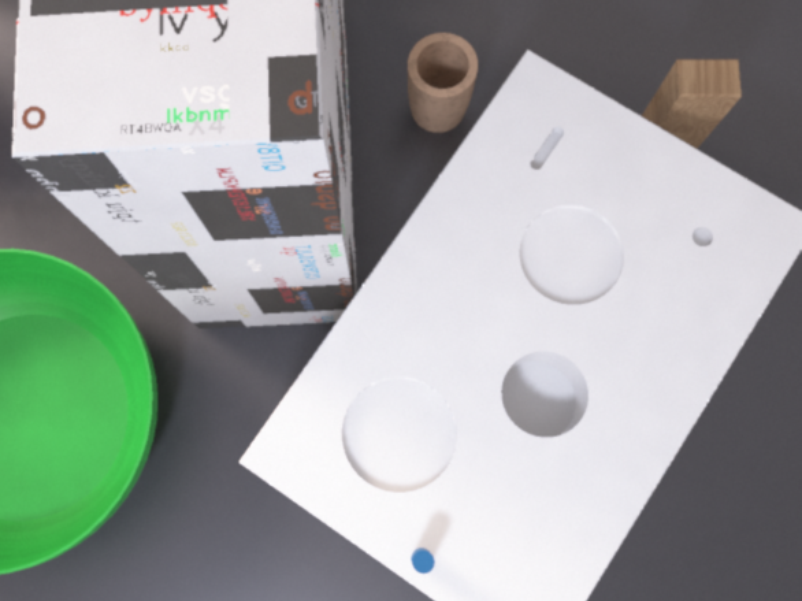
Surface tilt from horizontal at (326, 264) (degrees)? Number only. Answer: 90
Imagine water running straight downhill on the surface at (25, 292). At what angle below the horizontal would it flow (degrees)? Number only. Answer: 46
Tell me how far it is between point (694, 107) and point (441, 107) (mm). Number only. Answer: 111
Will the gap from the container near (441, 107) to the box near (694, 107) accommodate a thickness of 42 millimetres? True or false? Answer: True
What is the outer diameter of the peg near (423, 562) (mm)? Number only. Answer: 8
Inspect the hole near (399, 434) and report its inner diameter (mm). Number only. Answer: 44
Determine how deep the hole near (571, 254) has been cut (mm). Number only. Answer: 3
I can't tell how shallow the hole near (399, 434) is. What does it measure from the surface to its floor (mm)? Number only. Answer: 5
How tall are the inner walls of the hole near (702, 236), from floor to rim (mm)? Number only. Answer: 4
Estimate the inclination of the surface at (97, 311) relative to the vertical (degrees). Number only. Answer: 41
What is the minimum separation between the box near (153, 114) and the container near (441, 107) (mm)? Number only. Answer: 29
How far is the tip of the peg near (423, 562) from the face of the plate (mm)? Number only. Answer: 20
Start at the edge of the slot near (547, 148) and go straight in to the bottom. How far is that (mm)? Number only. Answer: 5
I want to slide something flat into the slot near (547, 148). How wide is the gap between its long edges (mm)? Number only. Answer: 5
